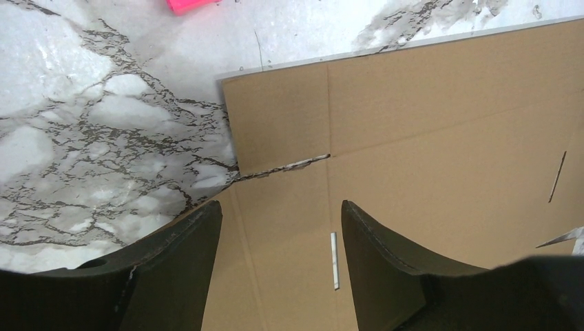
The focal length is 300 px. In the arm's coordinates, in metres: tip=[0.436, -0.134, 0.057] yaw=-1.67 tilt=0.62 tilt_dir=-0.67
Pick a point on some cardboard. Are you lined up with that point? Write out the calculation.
Cardboard: at (443, 122)
Where the gripper would land if lowered vertically: (259, 178)
Error right in the image ≈ 0.140 m
Error up in the image ≈ 0.026 m
Image right, in the arm's axes = (cos(yaw), sin(yaw)) = (cos(-1.67), sin(-1.67)) = (-0.099, -0.995)
Image up, in the arm's axes = (-sin(yaw), cos(yaw)) = (0.995, -0.099)
Move = error right × image right + error up × image up = 0.140 × (-0.099, -0.995) + 0.026 × (0.995, -0.099) = (0.012, -0.142) m
New position = tip + move = (0.436, -0.134) + (0.012, -0.142) = (0.448, -0.276) m
Length of the move = √(0.012² + (-0.142)²) = 0.143 m
Lined up (within 0.02 m)? 0.143 ≥ 0.02, so no
